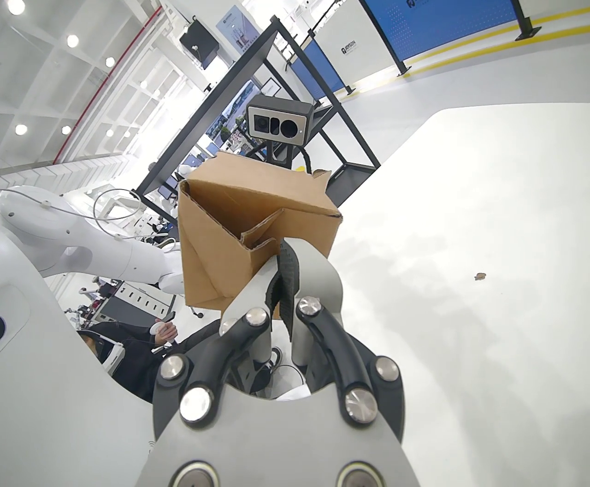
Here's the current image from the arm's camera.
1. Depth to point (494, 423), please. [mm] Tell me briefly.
About 205mm.
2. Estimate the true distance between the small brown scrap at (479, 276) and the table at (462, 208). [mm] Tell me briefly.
About 135mm, straight-line.
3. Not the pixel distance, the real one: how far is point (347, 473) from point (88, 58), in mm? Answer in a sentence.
It comes to 5673mm.
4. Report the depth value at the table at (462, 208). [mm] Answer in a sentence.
The depth is 366mm.
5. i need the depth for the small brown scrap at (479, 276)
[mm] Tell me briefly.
Roughly 293mm.
